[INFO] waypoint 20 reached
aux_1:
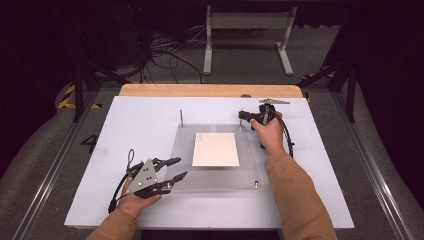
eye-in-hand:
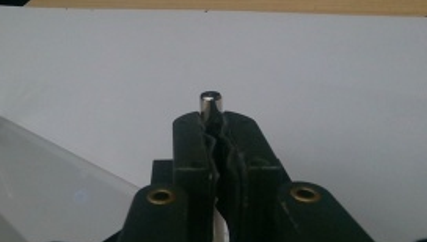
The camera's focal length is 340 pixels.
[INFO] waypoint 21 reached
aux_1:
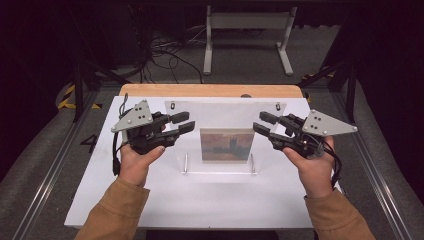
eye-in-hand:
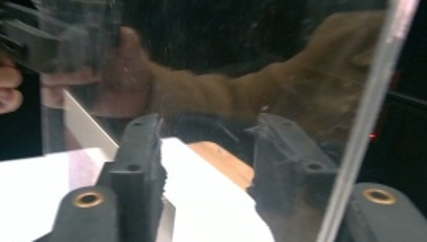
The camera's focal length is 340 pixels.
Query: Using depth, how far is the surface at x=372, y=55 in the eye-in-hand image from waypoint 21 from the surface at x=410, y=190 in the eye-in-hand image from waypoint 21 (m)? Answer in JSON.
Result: {"result_m": 2.039}
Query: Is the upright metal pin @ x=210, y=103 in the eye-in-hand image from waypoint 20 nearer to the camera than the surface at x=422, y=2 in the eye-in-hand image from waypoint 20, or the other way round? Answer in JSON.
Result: {"result": "upright metal pin @ x=210, y=103 in the eye-in-hand image from waypoint 20"}
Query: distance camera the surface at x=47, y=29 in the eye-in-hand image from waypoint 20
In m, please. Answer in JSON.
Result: {"result_m": 0.343}
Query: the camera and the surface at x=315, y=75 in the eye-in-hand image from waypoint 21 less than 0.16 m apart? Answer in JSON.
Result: {"result": true}
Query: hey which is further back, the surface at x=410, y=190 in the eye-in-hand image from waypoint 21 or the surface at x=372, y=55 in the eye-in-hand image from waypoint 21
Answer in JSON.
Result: {"result": "surface at x=410, y=190 in the eye-in-hand image from waypoint 21"}
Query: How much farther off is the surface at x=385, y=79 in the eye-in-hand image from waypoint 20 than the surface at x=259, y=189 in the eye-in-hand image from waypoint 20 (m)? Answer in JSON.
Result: {"result_m": 0.086}
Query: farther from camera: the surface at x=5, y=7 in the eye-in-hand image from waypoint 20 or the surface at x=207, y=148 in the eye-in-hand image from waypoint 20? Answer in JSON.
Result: {"result": "surface at x=5, y=7 in the eye-in-hand image from waypoint 20"}
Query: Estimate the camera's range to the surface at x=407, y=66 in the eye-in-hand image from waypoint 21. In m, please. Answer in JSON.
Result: {"result_m": 1.766}
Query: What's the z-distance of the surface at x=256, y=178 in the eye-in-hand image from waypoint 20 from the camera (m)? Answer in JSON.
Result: {"result_m": 0.076}
